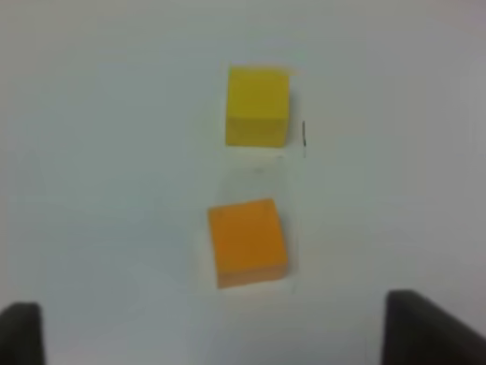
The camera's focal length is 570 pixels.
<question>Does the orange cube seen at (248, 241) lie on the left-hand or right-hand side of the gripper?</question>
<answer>Right.</answer>
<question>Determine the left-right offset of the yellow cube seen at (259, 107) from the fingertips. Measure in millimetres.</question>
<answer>Right 50 millimetres.</answer>
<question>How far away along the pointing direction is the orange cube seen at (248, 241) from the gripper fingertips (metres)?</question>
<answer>~0.186 metres.</answer>
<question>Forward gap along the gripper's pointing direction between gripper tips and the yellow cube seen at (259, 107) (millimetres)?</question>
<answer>~254 millimetres.</answer>
